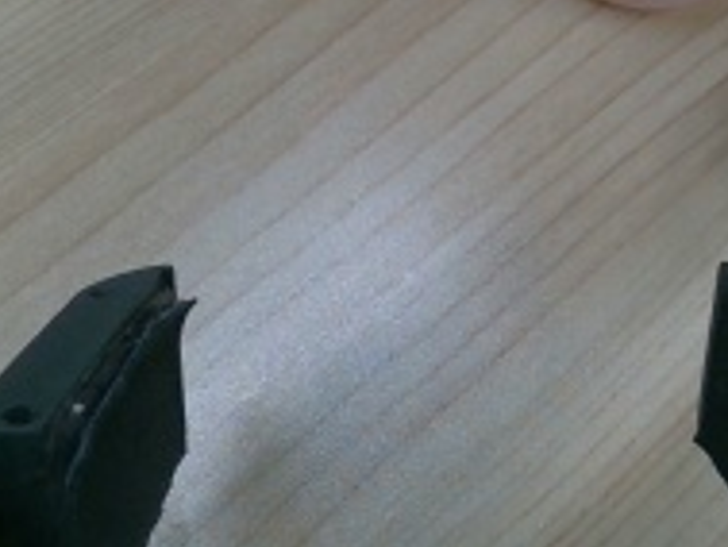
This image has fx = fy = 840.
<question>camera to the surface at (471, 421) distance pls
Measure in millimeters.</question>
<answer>138 millimeters</answer>
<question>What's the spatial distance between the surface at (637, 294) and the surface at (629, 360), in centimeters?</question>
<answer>1.2 centimeters</answer>
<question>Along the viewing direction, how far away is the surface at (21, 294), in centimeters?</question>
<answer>14.4 centimeters</answer>
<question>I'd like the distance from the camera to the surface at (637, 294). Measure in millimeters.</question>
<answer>145 millimeters</answer>
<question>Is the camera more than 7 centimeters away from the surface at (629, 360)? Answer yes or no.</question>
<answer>yes</answer>
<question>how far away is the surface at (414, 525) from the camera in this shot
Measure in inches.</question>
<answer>5.2 inches</answer>
